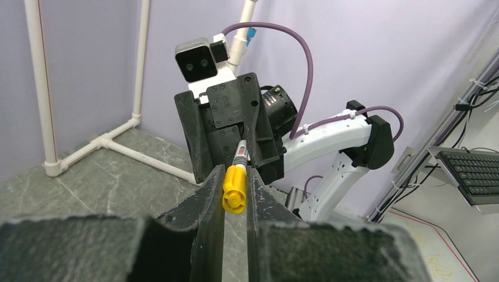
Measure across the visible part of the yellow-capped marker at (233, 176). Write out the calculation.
Actual size ≈ 1.1 cm
Edge pixels: (225, 176), (246, 177)
Size in pixels = √((246 - 225)² + (177 - 176)²) = 21 px
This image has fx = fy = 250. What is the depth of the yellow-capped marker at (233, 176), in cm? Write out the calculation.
Distance = focal length · actual size / size in pixels = 250 · 1.1 / 21 = 13.1 cm
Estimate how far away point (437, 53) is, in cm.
67.7
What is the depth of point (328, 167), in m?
0.89
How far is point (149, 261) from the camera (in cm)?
4.0
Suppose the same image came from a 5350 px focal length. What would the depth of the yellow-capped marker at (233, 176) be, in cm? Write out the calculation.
Distance = focal length · actual size / size in pixels = 5350 · 1.1 / 21 = 280.2 cm
